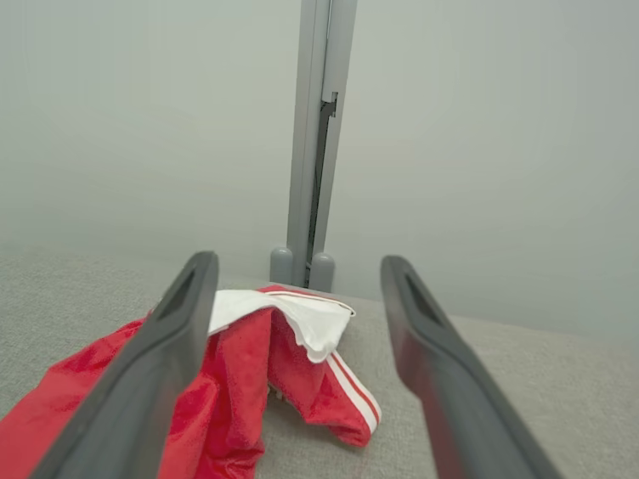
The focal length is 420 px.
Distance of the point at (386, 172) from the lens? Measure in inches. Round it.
24 in
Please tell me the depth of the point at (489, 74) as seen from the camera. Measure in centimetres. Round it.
52 cm
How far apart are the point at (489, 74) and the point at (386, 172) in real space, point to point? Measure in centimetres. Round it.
18 cm
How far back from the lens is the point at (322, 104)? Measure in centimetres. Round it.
59 cm
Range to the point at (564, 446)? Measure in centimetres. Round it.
28 cm
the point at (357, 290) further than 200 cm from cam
no
